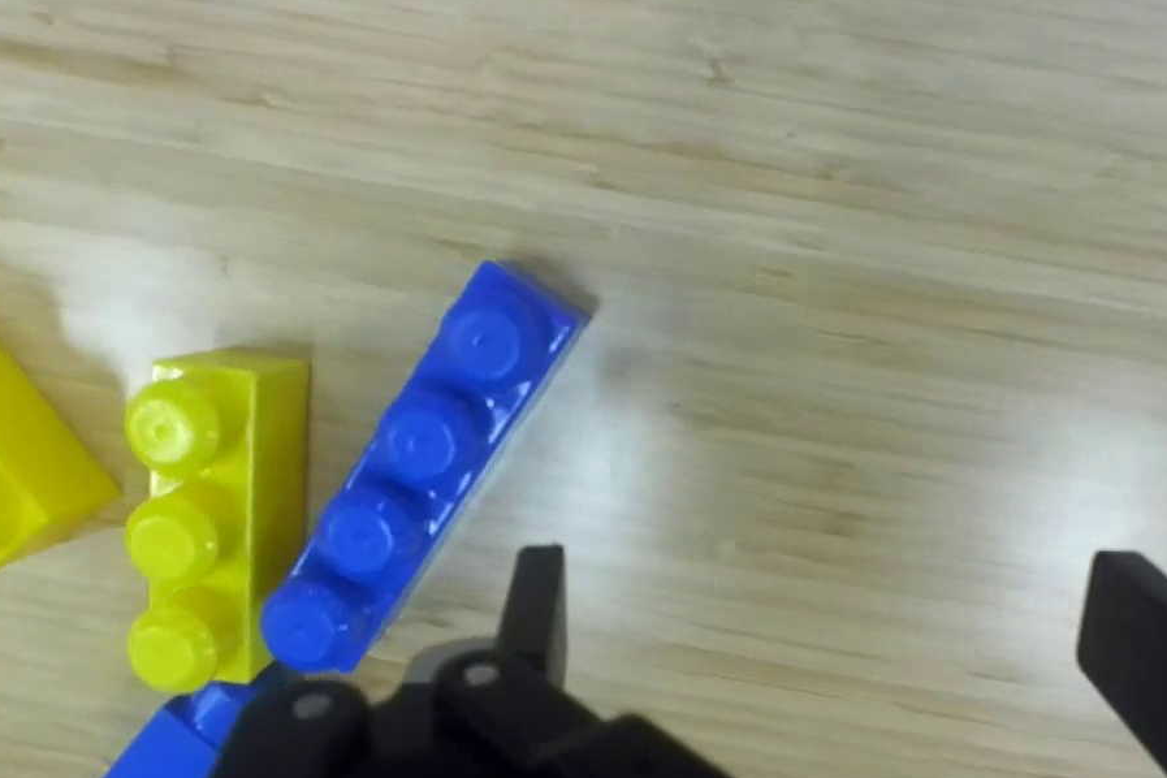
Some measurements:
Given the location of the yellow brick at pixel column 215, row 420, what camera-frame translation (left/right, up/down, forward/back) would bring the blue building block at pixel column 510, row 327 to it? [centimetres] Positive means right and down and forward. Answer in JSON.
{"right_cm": -8.4, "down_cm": 2.3, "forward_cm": 1.7}
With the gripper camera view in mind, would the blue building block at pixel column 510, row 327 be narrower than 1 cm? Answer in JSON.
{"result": false}
